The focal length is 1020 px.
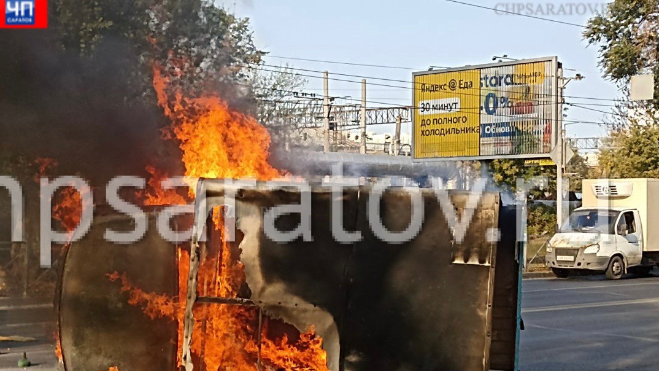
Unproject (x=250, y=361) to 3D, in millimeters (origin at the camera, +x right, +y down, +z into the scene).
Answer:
(-578, 1280, 7354)

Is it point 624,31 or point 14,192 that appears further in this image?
point 624,31

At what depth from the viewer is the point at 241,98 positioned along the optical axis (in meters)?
13.7

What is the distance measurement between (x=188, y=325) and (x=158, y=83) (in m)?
5.62

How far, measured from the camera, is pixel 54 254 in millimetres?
13585

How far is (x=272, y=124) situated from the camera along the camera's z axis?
19324mm

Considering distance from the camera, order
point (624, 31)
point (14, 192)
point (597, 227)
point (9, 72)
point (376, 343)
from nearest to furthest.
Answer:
1. point (376, 343)
2. point (9, 72)
3. point (14, 192)
4. point (597, 227)
5. point (624, 31)

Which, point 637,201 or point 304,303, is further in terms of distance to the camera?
point 637,201

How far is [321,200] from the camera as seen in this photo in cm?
717

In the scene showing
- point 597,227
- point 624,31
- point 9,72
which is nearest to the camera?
point 9,72

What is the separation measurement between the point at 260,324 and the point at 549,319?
1014cm

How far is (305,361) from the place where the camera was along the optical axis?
7.25 metres

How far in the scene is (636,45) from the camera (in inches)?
1617

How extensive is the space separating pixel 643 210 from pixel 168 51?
1782 cm

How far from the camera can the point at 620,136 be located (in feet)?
172

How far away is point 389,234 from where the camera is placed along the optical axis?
23.4 feet

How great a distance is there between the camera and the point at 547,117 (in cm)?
4244

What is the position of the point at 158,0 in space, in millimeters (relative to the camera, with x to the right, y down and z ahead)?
(-2806, -3017, 16538)

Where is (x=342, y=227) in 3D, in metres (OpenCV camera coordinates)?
(0.09, 0.29, 7.11)

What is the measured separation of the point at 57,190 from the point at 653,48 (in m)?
32.7

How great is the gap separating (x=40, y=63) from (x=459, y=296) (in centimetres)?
927

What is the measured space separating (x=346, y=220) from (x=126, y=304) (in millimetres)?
1970

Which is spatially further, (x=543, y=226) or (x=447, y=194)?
(x=543, y=226)
